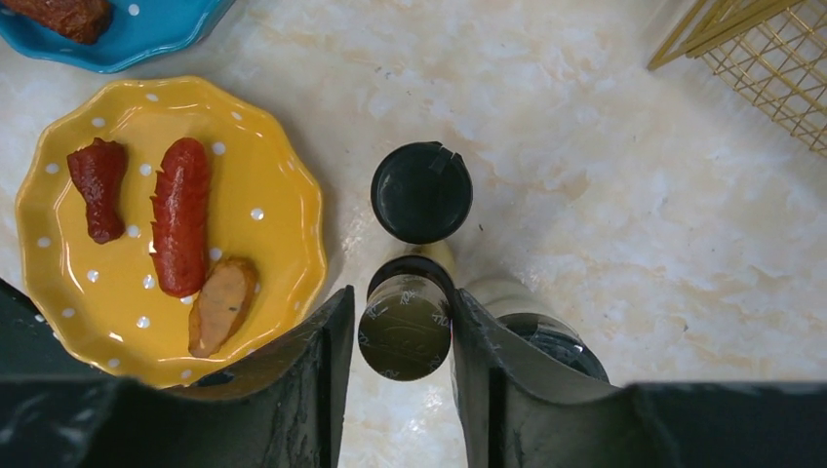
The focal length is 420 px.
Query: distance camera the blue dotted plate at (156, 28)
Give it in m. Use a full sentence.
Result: The blue dotted plate at (156, 28) lies at roughly 0.259 m from the camera.
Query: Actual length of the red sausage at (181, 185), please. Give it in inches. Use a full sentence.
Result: From one end to the other, the red sausage at (181, 185) is roughly 3.7 in.
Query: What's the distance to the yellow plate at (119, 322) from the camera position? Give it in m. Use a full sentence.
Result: The yellow plate at (119, 322) has a depth from the camera of 0.277 m.
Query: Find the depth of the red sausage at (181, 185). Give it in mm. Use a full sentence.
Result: Looking through the camera, the red sausage at (181, 185) is about 242 mm away.
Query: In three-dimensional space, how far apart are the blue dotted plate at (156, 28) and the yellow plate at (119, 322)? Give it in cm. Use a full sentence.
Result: The vector from the blue dotted plate at (156, 28) to the yellow plate at (119, 322) has a length of 19.0 cm.
